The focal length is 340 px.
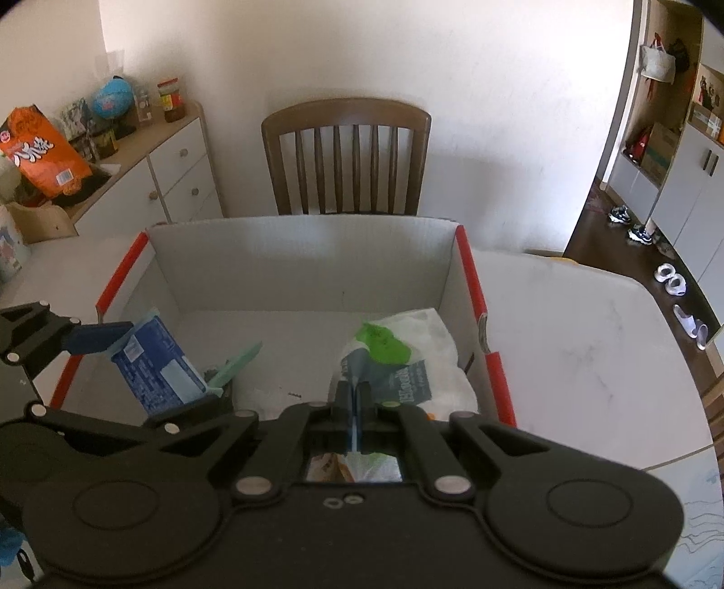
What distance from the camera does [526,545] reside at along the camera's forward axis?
3.7cm

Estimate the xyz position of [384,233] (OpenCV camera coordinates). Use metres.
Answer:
(0.023, -0.060, 0.259)

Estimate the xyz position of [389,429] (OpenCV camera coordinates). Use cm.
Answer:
(1.0, 3.5, 9.5)

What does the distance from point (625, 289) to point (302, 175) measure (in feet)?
2.78

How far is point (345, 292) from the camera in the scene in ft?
1.01

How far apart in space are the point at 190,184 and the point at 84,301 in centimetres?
64.4

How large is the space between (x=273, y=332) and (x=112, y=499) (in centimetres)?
27.4

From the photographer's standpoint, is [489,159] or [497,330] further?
[489,159]

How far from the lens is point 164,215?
0.76 m

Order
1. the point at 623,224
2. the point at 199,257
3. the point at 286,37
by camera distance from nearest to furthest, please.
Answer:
1. the point at 199,257
2. the point at 286,37
3. the point at 623,224

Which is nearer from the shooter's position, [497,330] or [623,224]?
[497,330]

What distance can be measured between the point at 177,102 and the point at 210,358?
889mm

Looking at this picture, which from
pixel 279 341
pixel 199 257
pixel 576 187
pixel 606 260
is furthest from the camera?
pixel 606 260

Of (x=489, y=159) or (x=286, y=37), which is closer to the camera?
(x=286, y=37)

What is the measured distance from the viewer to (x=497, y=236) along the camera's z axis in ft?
3.65

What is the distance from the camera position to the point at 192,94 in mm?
791

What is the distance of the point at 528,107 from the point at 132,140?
113.9cm

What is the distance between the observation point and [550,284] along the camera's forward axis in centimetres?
35.8

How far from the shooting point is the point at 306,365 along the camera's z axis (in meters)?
0.29

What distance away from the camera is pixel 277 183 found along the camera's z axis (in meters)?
0.89

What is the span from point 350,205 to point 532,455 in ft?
3.35

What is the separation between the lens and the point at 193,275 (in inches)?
11.53

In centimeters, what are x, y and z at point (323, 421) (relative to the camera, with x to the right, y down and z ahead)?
(-1.0, 3.3, 9.7)
